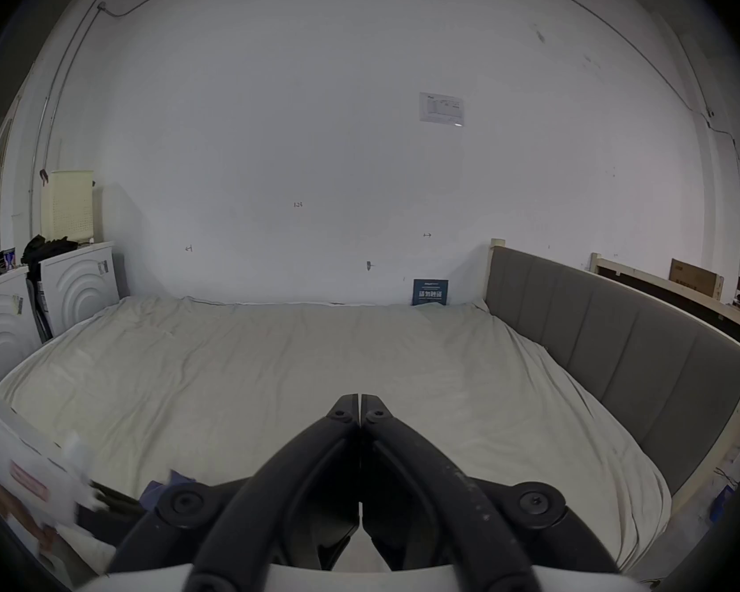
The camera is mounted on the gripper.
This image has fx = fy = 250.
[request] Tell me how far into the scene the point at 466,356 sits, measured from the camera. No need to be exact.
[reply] The camera sees the point at 466,356 at a depth of 71 centimeters.
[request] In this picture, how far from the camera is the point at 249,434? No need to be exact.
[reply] The camera depth at the point at 249,434 is 41 centimeters.
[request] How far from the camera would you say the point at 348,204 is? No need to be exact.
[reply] The point at 348,204 lies at roughly 110 centimeters from the camera.
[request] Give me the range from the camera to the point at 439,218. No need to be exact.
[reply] The point at 439,218 appears at a camera distance of 113 centimeters.
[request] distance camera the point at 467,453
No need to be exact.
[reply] The camera depth at the point at 467,453 is 39 centimeters.
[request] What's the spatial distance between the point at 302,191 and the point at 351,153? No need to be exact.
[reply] distance from the point at 302,191 to the point at 351,153 is roughly 29 centimeters
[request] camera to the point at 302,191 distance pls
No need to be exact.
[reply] Along the camera's viewing axis, the point at 302,191 is 107 centimeters out.
